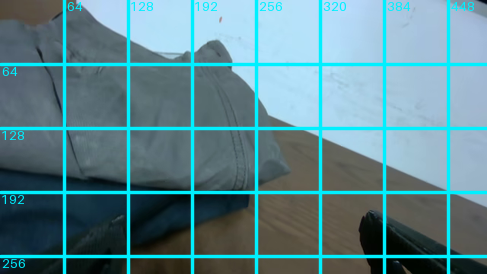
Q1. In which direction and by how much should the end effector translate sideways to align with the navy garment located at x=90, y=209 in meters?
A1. left 0.098

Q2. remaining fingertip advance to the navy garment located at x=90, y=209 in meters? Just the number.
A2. 0.050

